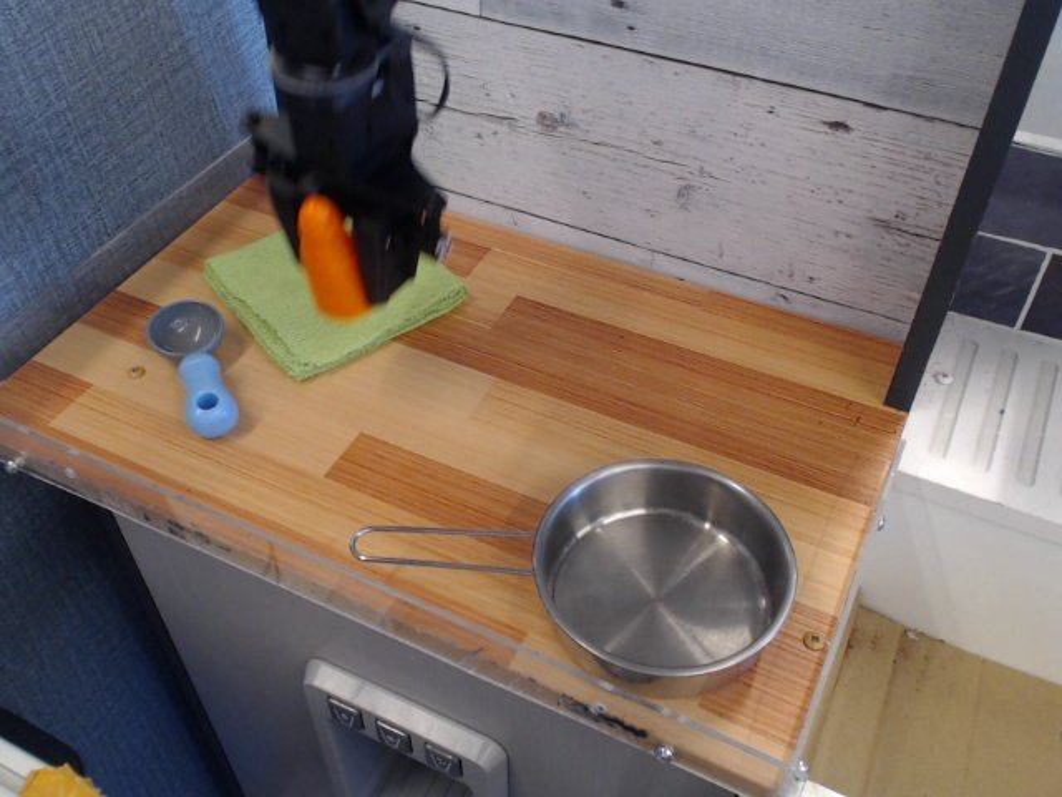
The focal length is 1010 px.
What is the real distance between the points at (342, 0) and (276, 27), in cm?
2.7
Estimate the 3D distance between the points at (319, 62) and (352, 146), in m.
0.037
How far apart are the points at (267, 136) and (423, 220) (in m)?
0.076
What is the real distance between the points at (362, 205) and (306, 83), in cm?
6.5
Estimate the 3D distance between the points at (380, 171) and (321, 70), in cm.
4.9
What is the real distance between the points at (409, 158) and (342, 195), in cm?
3.4
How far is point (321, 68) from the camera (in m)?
0.361
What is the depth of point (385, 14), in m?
0.364
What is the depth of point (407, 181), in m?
0.395
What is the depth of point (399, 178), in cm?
39.6
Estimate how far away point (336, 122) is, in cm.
37.3
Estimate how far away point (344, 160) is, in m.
0.387
